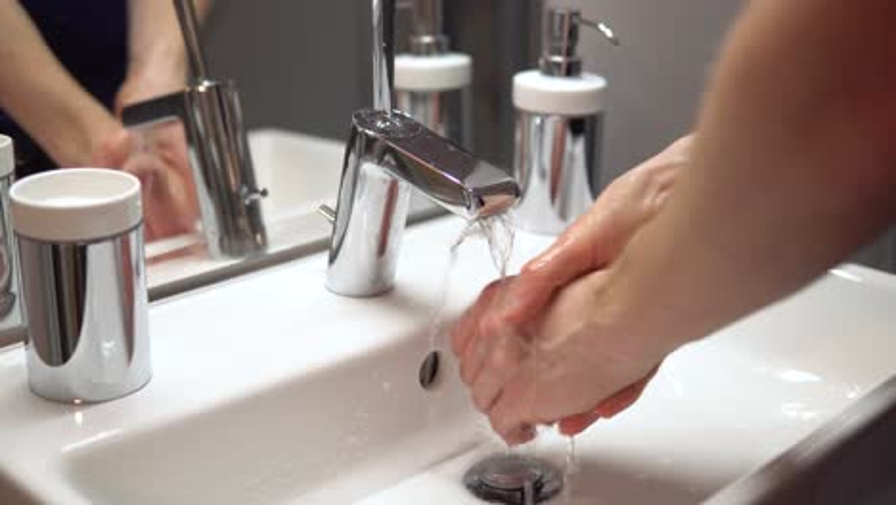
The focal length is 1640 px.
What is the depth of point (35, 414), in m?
0.82
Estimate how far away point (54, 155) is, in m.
0.92
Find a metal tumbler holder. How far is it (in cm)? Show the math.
Pixel: (83, 284)
Edge pixels: (73, 169), (92, 400)
Apparent size = sqrt((92 - 73)^2 + (400 - 169)^2) = 232 px
Physical size ≈ 11.5 cm
Distance from the camera = focal length * physical size / apparent size = 1640 * 11.5 / 232 = 81.3 cm
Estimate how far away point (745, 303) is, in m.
0.71
